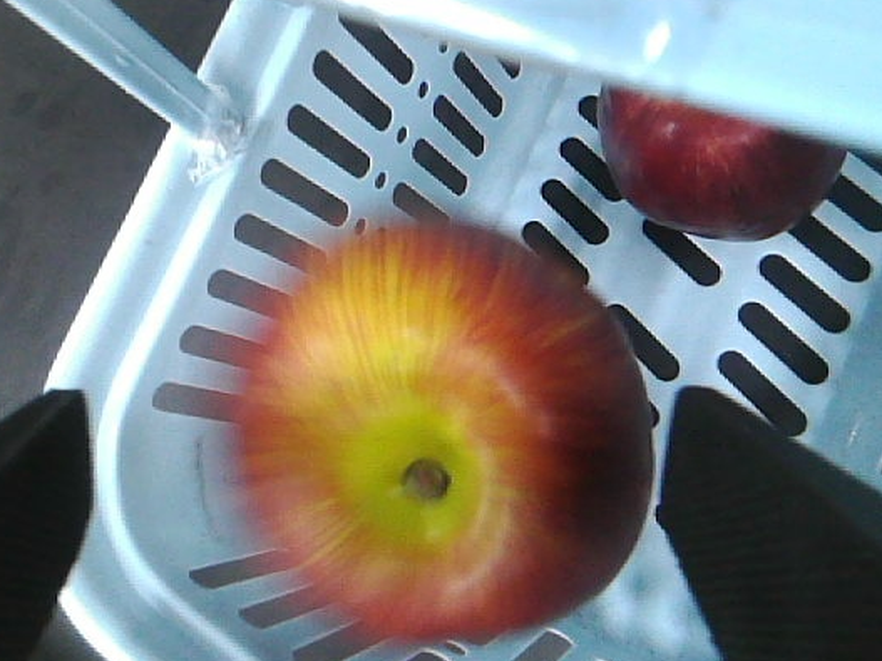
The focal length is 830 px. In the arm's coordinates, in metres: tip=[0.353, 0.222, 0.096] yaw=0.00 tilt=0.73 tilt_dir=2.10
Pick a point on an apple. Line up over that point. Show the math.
Apple: pixel (439, 479)
Spot straight below the gripper: (435, 452)
Gap right in the picture ≈ 0.000 m
Gap up in the picture ≈ -0.004 m
Picture right, in the arm's axes = (cos(yaw), sin(yaw)) = (cos(0.00), sin(0.00)) = (1.000, 0.000)
Picture up, in the arm's axes = (-sin(yaw), cos(yaw)) = (0.000, 1.000)
Move = gap right × picture right + gap up × picture up = 0.000 × (1.000, 0.000) + (-0.004) × (0.000, 1.000) = (0.000, -0.004) m
Goal = tip + move = (0.353, 0.222) + (0.000, -0.004) = (0.353, 0.218) m
Length of the move = √(0.000² + (-0.004)²) = 0.004 m
Lined up before the move (within 0.02 m)? 0.004 < 0.02, so yes
